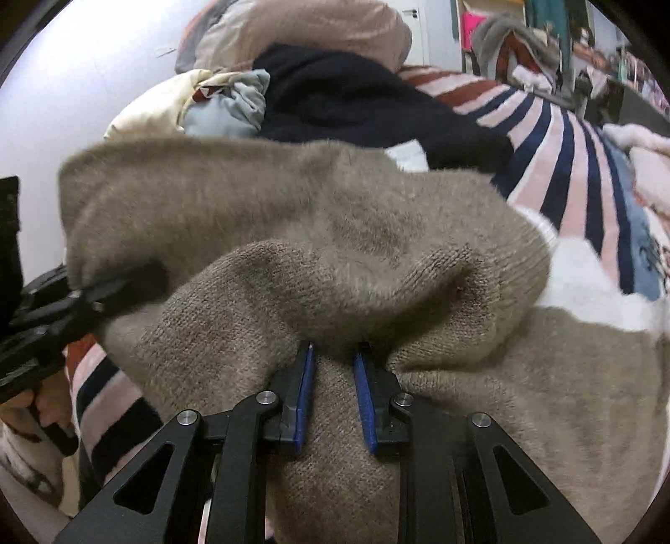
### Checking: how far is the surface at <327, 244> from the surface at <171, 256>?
Approx. 3.2 inches

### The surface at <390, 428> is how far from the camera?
Approx. 2.7 inches

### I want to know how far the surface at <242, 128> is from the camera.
Approx. 11.9 inches

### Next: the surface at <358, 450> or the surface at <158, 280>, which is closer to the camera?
The surface at <358, 450>

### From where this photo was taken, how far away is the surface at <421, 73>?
Approx. 23.5 inches

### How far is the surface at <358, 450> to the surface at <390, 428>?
Approx. 0.5 inches

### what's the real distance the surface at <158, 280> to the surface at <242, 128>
Approx. 11.7 inches

